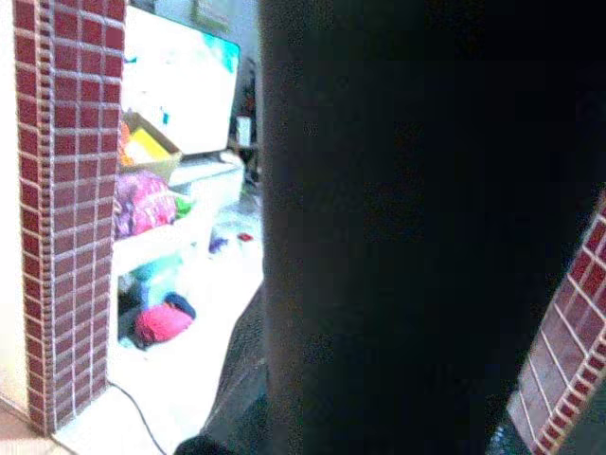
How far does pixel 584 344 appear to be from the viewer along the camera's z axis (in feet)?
1.675

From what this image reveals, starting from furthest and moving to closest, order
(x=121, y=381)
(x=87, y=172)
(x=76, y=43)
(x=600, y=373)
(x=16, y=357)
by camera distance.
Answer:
(x=121, y=381) → (x=16, y=357) → (x=87, y=172) → (x=76, y=43) → (x=600, y=373)

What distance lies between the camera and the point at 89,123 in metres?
0.722

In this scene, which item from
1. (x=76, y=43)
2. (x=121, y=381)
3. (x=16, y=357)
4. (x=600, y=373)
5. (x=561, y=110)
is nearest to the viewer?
(x=561, y=110)

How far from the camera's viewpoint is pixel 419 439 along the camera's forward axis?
0.216 ft

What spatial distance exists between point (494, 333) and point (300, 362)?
0.103 ft

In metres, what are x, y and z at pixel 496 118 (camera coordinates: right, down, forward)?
(0.027, -0.014, 0.052)

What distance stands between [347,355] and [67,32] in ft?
2.506

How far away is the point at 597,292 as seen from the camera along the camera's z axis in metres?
0.524

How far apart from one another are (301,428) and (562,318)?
67.0cm

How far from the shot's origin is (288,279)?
0.209 feet

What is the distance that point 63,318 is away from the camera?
0.816m

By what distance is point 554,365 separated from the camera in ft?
1.846

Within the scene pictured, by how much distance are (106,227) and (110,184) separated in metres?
0.100

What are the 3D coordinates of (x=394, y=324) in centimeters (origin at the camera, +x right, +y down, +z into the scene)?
(1.5, 1.6, 6.1)

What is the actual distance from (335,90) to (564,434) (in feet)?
2.055

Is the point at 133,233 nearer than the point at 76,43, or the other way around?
the point at 76,43

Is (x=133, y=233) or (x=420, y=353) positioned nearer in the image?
(x=420, y=353)

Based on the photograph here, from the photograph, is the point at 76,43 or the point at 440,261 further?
the point at 76,43

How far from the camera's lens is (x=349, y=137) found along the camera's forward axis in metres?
0.054

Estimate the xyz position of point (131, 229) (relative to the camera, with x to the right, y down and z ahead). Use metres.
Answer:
(-0.443, 0.016, 1.003)

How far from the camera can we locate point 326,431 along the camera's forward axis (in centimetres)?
6.4

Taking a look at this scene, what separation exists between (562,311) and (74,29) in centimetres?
91.2
